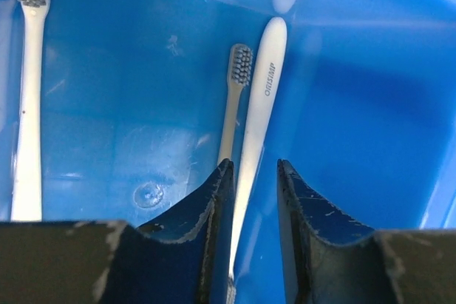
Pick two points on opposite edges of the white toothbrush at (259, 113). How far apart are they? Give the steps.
Physical span ≈ 16.4 cm
Endpoints: (230, 276), (277, 17)
Span in the image = √((277 - 230)² + (276 - 17)²) = 263 px
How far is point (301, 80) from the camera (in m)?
0.169
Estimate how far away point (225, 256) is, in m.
0.114
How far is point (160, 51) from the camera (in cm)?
15.7
